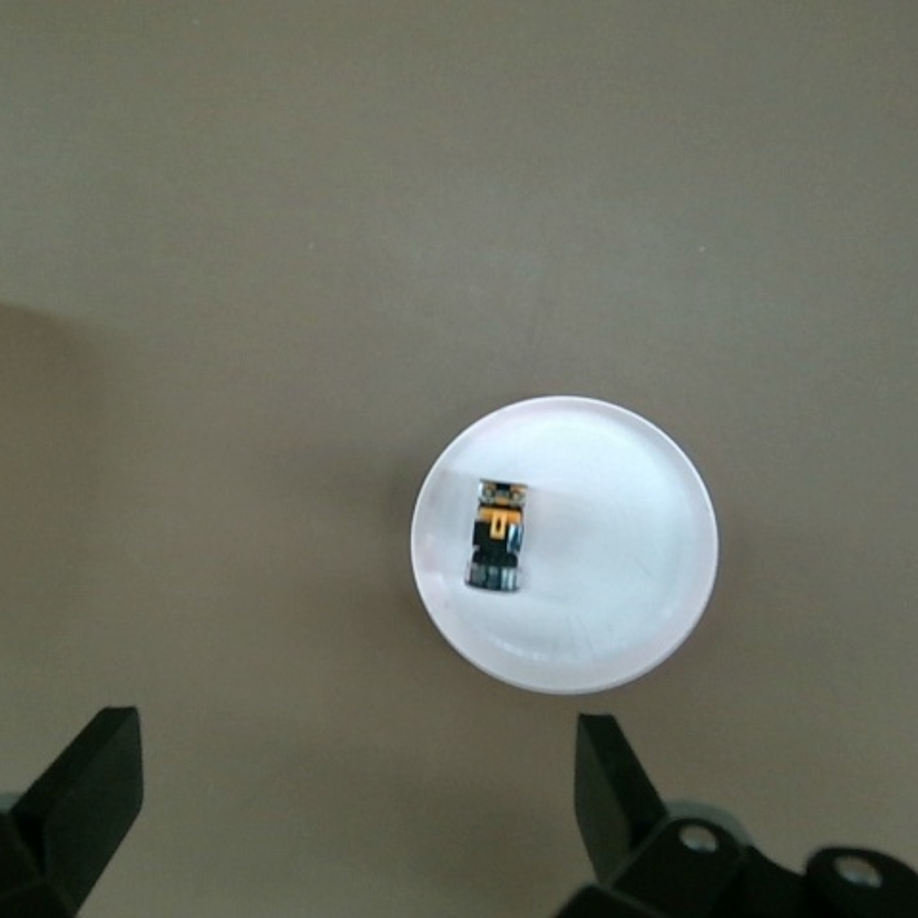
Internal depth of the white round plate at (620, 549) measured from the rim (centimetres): 1.2 centimetres
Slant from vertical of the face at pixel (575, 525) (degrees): 89 deg
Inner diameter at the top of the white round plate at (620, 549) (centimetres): 17.1 centimetres
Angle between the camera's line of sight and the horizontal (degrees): 81 deg
